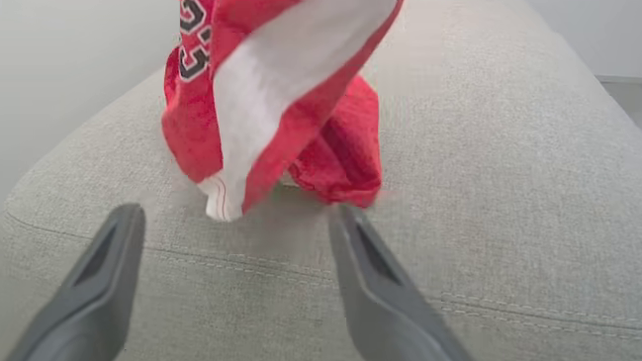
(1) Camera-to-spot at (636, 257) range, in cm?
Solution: 29.7 centimeters.
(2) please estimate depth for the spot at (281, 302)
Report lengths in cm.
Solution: 29.4 centimeters.
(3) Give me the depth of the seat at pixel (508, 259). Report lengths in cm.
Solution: 29.5 centimeters.
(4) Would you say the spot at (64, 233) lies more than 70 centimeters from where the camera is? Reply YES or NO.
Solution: NO.
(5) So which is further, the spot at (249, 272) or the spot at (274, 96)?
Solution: The spot at (249, 272).
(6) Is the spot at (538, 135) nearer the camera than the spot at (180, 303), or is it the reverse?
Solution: The spot at (180, 303).
